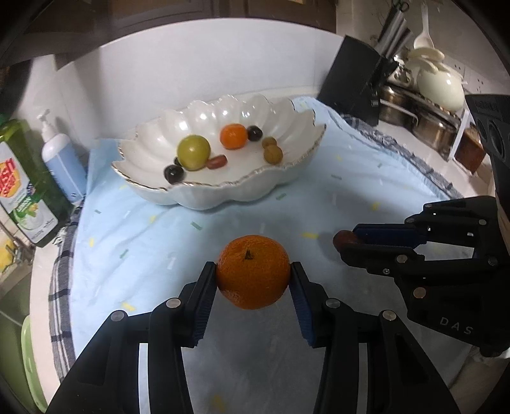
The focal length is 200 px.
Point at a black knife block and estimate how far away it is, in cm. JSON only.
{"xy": [349, 89], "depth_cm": 35.5}
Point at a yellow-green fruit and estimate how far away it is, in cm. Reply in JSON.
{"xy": [193, 148], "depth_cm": 23.7}
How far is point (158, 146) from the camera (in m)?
0.287
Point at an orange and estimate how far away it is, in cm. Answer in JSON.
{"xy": [254, 266], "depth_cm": 10.2}
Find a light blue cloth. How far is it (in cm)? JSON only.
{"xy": [137, 252], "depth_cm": 18.2}
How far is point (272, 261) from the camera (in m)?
0.106
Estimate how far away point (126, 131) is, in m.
0.291
